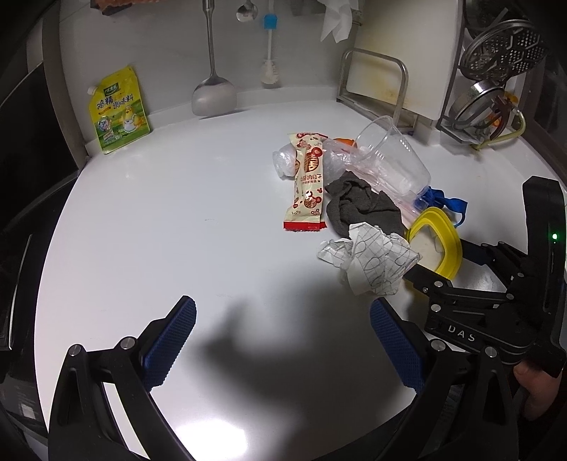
For this image, determine the depth of the paper at pixel (372,262).
12.8 centimetres.
Camera distance of the spot at pixel (455,297)?
11.1 centimetres.
Please tell me whether the hanging spatula at pixel (213,92) or the lid at pixel (450,231) is farther from the camera.
The hanging spatula.
depth from camera for the yellow seasoning pouch at pixel (119,110)
30.0 centimetres.
So how far is the snack wrapper at pixel (307,181) from the paper at pixel (372,262)?
10.5 centimetres.
How far are the spot at pixel (328,270) and the hanging spatula at pixel (213,92) from each other?
38.5 centimetres.
